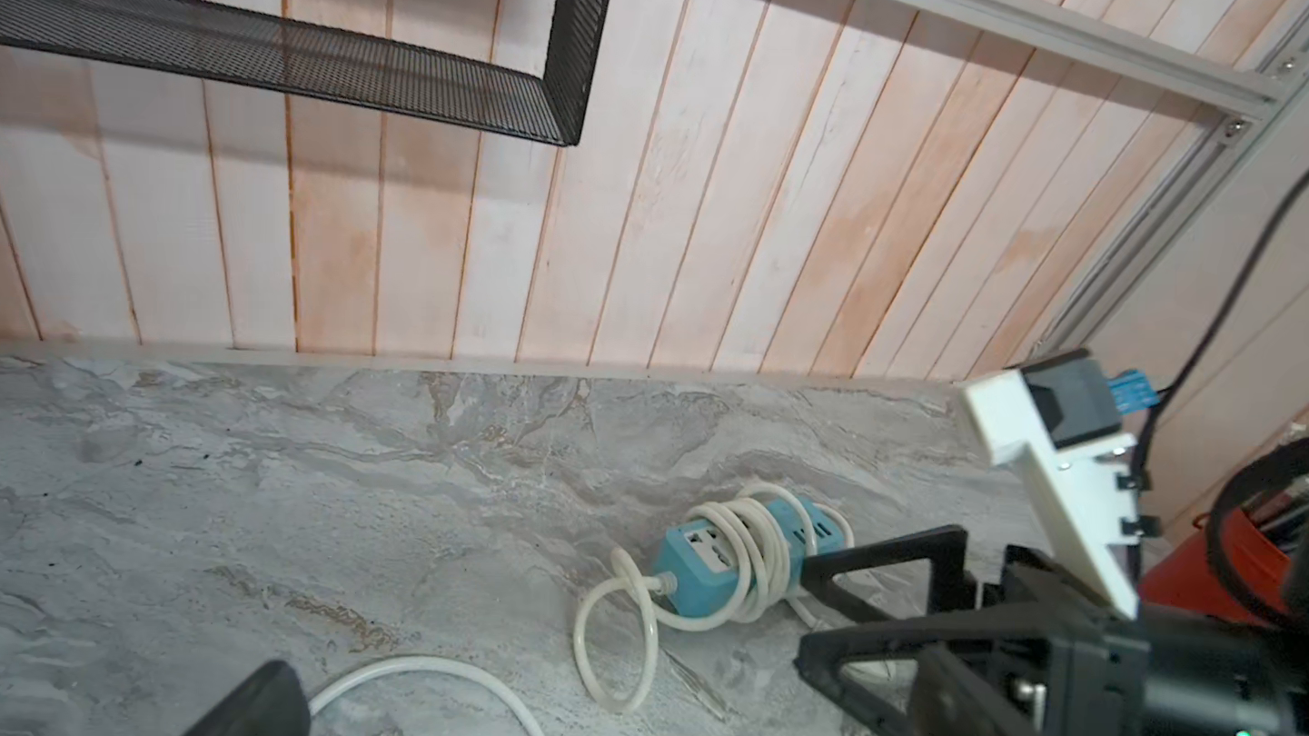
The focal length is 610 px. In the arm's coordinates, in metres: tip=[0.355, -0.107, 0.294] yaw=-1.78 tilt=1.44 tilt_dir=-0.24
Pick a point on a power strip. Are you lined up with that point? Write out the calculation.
Power strip: pixel (679, 580)
Going straight down, the gripper lands: below the image
Gap right in the image ~ 0.103 m
Gap up in the image ~ 0.189 m
Image right, in the arm's axes = (cos(yaw), sin(yaw)) = (cos(-1.78), sin(-1.78)) = (-0.208, -0.978)
Image up, in the arm's axes = (-sin(yaw), cos(yaw)) = (0.978, -0.208)
Move = gap right * image right + gap up * image up = 0.103 * (-0.208, -0.978) + 0.189 * (0.978, -0.208) = (0.163, -0.140) m
Target = tip + move = (0.355, -0.107) + (0.163, -0.140) = (0.518, -0.247) m
Distance to move = sqrt(0.163**2 + (-0.140)**2) = 0.215 m
Lined up (within 0.02 m)? 0.215 >= 0.02, so no
